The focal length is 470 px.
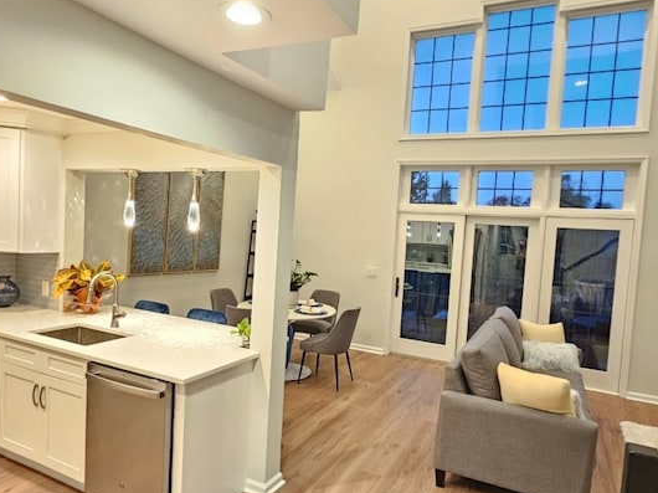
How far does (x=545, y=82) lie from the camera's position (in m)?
5.66

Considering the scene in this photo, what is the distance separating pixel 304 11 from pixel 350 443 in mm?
3135

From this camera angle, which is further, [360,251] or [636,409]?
[360,251]

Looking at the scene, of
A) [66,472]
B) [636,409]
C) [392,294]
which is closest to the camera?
[66,472]

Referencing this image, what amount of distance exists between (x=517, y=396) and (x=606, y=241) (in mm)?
3235

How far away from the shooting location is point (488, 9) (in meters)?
5.89

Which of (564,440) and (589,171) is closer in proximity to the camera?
(564,440)

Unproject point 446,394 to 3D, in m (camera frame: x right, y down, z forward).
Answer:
(0.77, 0.97, 3.05)

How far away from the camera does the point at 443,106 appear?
6201 mm

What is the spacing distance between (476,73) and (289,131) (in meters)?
4.05

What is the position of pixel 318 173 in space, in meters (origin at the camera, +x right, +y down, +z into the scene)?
(-0.16, -1.06, 6.79)

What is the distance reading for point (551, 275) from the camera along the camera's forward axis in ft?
18.2

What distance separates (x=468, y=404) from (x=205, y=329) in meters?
1.88

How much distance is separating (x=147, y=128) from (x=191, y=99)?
0.33 m

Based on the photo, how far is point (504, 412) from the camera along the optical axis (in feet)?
9.39

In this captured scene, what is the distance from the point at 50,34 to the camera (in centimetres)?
148

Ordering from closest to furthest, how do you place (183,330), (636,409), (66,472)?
(66,472) → (183,330) → (636,409)

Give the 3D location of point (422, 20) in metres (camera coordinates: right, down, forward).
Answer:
(1.20, -2.90, 6.12)

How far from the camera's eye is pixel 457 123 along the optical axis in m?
6.09

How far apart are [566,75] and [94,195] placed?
5.28 m

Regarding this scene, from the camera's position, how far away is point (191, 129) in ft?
6.90

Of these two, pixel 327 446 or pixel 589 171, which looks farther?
pixel 589 171

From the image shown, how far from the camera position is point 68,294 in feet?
11.7
